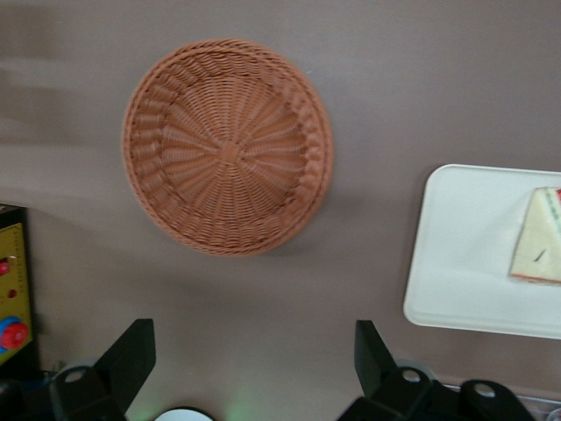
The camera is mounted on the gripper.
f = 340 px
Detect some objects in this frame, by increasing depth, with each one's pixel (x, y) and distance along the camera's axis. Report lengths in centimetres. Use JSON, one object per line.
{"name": "brown wicker basket", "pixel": [228, 145], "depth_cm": 50.1}
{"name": "white rectangular tray", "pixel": [471, 223], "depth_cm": 51.5}
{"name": "yellow black control box", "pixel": [16, 331], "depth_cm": 56.5}

